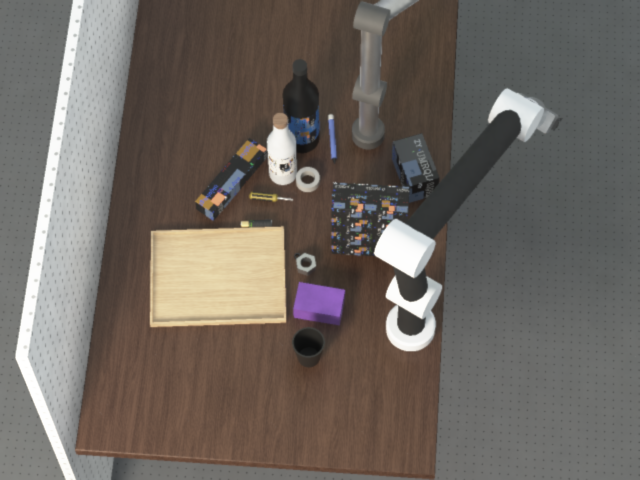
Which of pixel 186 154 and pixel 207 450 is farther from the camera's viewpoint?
pixel 186 154

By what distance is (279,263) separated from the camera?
381.2 centimetres

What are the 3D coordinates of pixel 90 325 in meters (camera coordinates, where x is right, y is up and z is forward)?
(-0.488, -0.182, 3.839)

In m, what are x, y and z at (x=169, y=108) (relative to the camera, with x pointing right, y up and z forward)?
(-0.332, 0.290, 3.984)

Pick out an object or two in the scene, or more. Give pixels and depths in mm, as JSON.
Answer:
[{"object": "box", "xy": [415, 166], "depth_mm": 3827}, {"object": "bottle", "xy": [282, 151], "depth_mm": 3770}]

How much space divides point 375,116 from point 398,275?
22.21 inches

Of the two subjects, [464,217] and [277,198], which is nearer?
[277,198]

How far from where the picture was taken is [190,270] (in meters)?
3.806

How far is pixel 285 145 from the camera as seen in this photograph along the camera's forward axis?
12.337 feet

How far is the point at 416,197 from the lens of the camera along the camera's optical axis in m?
3.864

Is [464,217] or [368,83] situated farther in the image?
[464,217]

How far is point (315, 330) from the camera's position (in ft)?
12.020

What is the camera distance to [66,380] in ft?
11.779

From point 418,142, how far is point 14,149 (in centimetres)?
129.6

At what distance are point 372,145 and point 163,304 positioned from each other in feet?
1.886

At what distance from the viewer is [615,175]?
4.632 meters

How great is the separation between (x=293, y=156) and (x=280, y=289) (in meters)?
0.282

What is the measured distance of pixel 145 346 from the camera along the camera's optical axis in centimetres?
373.4
